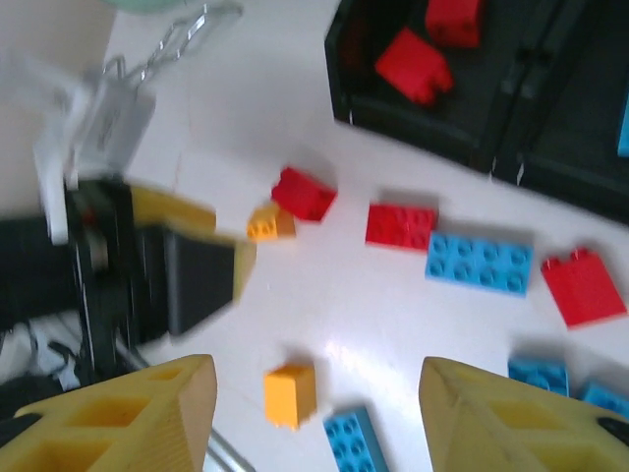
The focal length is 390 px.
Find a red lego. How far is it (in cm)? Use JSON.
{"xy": [580, 282], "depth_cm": 22.8}
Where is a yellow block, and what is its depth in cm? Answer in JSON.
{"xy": [289, 385], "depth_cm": 30.8}
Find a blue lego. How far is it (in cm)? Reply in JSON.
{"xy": [350, 433], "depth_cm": 29.1}
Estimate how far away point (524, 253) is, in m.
0.236
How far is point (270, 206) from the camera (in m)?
0.341
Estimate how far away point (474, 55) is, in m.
0.271
